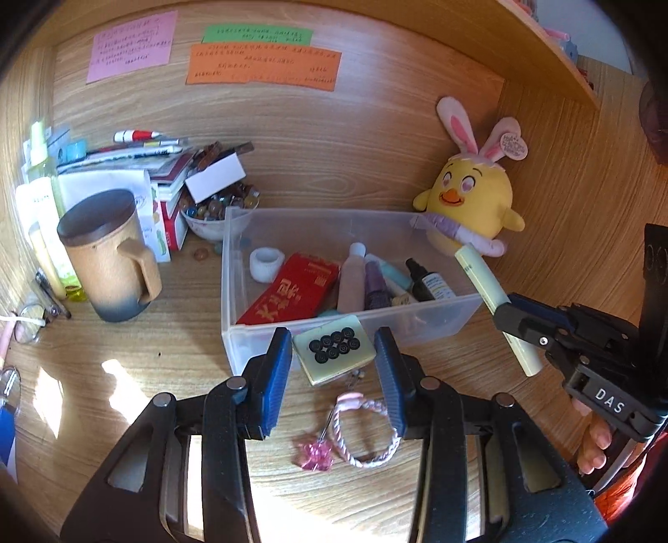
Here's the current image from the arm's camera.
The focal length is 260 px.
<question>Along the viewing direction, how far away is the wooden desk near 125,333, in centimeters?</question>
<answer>19.0</answer>
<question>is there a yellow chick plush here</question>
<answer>yes</answer>
